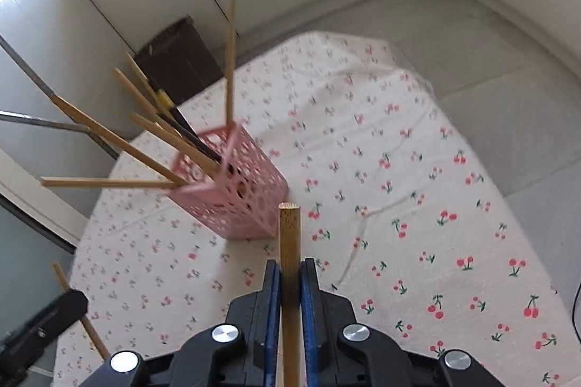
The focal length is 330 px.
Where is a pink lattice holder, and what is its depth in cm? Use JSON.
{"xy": [239, 205], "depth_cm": 27.6}
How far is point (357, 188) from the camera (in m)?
0.312
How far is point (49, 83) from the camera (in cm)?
68.8
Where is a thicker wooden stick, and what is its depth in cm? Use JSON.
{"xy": [80, 117], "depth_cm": 21.8}
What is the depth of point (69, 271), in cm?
47.6
